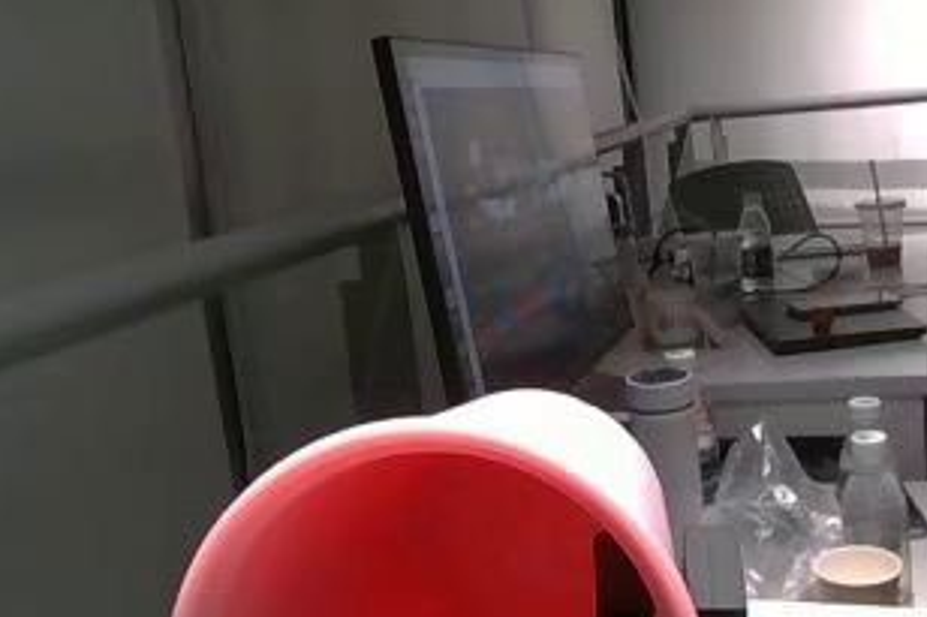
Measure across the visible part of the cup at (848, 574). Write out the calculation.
Physical size: about 7.1 cm
Endpoints: (817, 574), (901, 574)
Size in pixels = 901 - 817 = 84 px
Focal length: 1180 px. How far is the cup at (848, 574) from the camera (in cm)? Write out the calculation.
Distance = focal length * physical size / size in pixels = 1180 * 7.1 / 84 = 99.7 cm
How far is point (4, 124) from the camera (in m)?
1.041
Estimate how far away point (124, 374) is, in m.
1.166
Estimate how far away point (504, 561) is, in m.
0.208
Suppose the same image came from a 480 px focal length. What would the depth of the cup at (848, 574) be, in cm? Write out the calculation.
Distance = focal length * physical size / size in pixels = 480 * 7.1 / 84 = 40.6 cm
